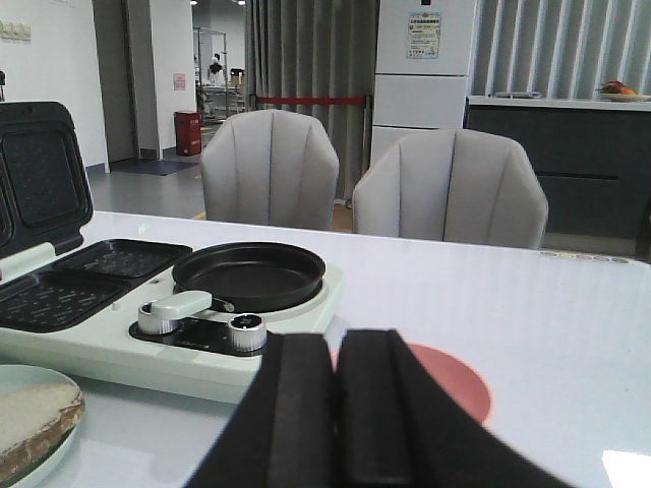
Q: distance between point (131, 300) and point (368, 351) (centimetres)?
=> around 44.9 centimetres
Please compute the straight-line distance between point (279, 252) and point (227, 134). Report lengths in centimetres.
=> around 126.4 centimetres
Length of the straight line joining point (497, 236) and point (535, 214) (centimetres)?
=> around 11.5 centimetres
